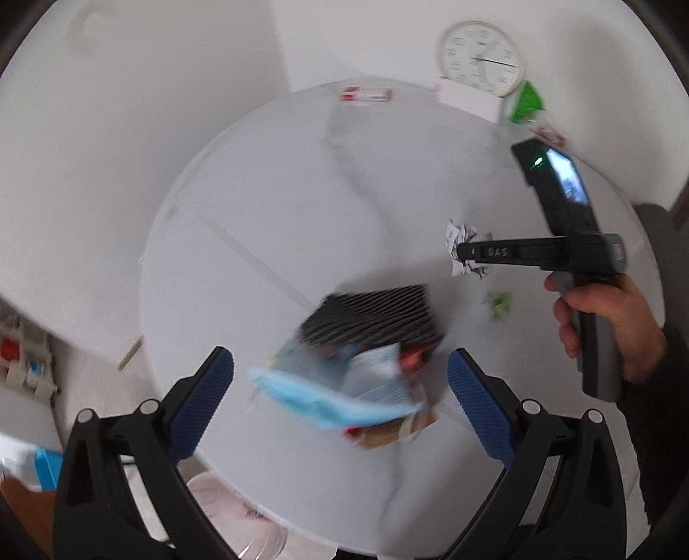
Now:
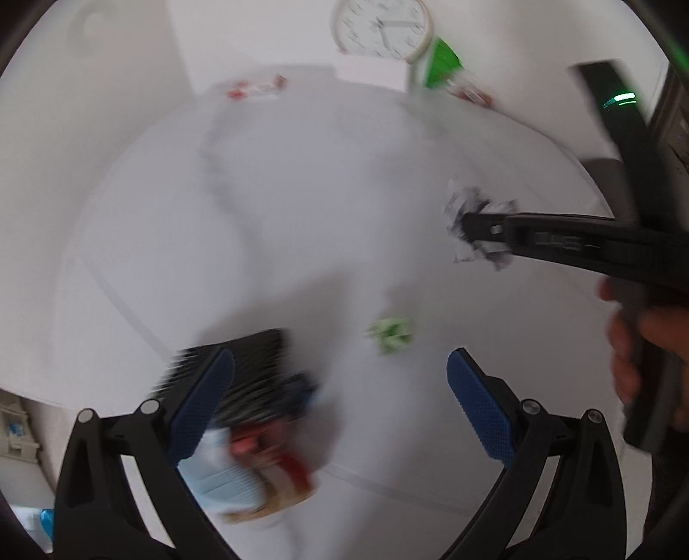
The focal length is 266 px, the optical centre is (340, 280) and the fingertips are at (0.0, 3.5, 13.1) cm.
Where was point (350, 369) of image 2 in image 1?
[469, 325]
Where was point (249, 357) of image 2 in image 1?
[400, 300]
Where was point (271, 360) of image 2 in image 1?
[422, 303]
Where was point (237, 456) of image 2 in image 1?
[404, 368]
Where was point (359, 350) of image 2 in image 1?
[476, 312]
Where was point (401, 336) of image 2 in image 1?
[505, 305]
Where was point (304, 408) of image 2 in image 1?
[431, 353]
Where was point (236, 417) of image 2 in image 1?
[402, 338]
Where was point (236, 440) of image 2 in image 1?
[402, 356]
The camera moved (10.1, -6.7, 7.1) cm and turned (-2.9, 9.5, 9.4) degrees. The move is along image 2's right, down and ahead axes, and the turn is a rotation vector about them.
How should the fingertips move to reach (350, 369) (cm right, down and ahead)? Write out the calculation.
Match in image 1: (469, 325)
Lens distortion: small
Corrected for the turn = (469, 325) rotated by (2.9, -9.5, -9.4) degrees = (422, 292)
Parallax in y = 292 - 369 = -77 px
Pixels from centre = 292 - 280 = 12 px
Depth = (focal length * move down - pixels from centre * move ahead) / parallax = (266 * (-6.7) - 12 * 7.1) / (-77) = (-1782.2 - 85.2) / (-77) = -1867.4 / (-77) = 24.3 cm
Right of the camera: about 1.0 cm
Down from the camera: about 8.5 cm
Offset = (right, down, depth) - fingertips = (1.0, 8.5, 24.3) - (0.0, 3.5, 13.1) = (1.0, 5.0, 11.2) cm
Is that point where the fingertips would close? no
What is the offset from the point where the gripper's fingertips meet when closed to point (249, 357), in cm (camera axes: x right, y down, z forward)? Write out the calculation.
Match in image 1: (400, 300)
Lens distortion: too large to triangulate
Estimated depth: about 21.2 cm
Right of the camera: about -7.8 cm
Down from the camera: about 6.7 cm
Offset = (right, down, depth) - fingertips = (-7.8, 6.7, 21.2) - (0.0, 3.5, 13.1) = (-7.8, 3.2, 8.1) cm
Is that point where the fingertips would close? no
